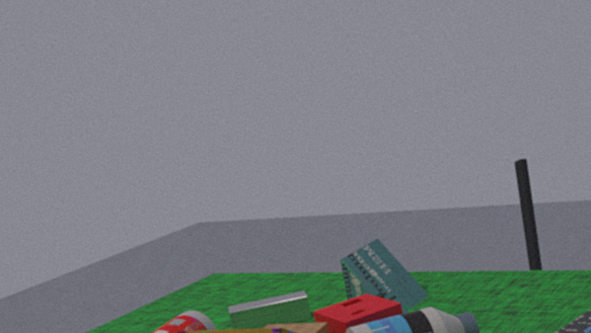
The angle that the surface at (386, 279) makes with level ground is 53°.
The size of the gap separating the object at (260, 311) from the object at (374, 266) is 5.5 cm.
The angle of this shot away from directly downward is 83°.
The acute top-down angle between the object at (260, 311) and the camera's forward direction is 85°.
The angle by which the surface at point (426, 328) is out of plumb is 41°.
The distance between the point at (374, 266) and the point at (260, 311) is 14.2 cm.
